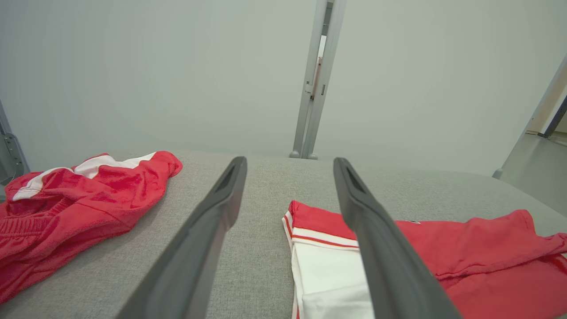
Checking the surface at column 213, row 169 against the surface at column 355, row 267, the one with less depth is the surface at column 355, row 267.
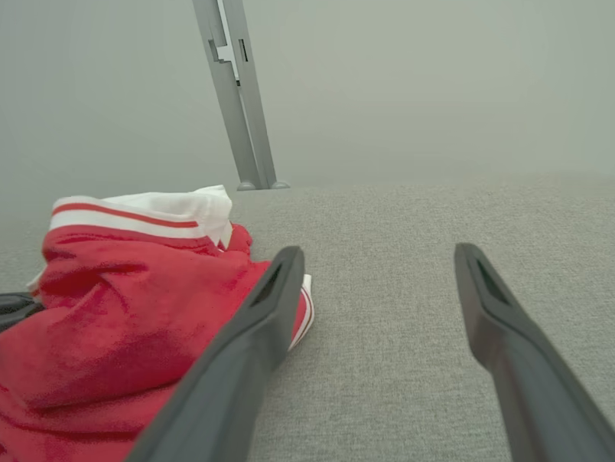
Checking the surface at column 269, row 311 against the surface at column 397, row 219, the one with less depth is the surface at column 269, row 311.
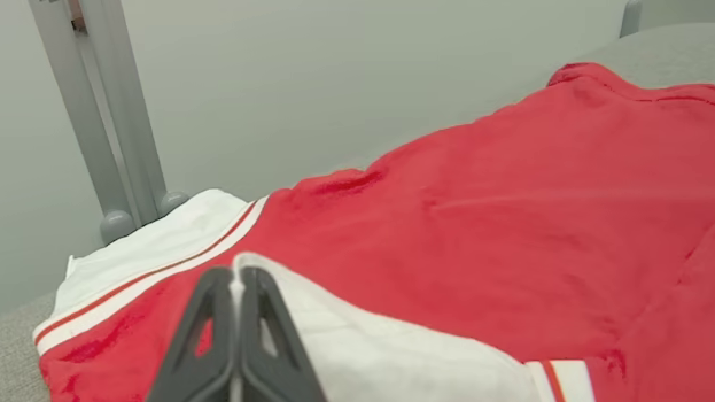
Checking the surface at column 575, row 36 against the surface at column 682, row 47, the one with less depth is the surface at column 682, row 47.
